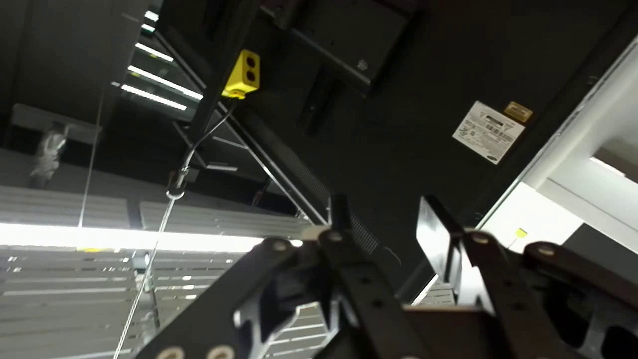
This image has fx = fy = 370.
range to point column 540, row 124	581 mm.
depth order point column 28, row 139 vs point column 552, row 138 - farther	Point column 28, row 139.
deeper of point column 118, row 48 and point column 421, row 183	Point column 118, row 48.
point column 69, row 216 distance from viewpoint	3577 mm.
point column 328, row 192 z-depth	854 mm.
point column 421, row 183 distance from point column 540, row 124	220 mm.
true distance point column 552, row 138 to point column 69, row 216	4133 mm.
